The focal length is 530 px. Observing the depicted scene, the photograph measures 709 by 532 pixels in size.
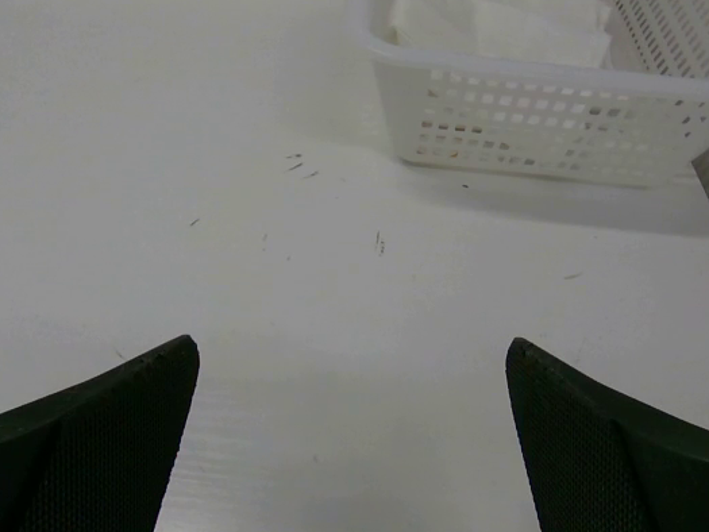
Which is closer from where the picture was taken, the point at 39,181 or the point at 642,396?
the point at 642,396

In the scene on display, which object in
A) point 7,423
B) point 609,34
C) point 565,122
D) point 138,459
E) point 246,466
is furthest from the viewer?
point 609,34

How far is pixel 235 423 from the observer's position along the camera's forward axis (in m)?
0.256

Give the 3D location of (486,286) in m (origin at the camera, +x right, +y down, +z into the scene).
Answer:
(0.077, 0.012, 0.308)

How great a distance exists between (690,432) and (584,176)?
0.306m

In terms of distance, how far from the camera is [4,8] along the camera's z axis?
481 mm

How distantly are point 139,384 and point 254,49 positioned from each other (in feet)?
1.312

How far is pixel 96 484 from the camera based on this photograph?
0.311ft

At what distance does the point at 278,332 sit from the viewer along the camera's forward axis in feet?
0.940

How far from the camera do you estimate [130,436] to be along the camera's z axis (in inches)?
4.25

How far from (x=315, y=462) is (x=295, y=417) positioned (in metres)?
0.024

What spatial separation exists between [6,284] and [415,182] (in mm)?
253

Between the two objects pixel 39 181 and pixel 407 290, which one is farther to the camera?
pixel 39 181

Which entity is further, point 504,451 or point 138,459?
point 504,451

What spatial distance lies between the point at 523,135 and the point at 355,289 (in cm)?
13.9

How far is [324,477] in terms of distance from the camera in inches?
9.48

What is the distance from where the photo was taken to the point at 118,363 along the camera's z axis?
0.899 feet

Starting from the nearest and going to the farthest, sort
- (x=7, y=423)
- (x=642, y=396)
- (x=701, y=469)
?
1. (x=701, y=469)
2. (x=7, y=423)
3. (x=642, y=396)

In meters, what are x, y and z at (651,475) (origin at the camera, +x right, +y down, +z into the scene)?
(0.041, 0.029, 0.070)

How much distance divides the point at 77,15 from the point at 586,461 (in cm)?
54.5

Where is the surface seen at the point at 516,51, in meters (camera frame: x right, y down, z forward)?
(0.137, -0.180, 0.445)

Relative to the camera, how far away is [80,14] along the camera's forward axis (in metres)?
0.480

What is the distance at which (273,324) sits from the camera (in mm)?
289
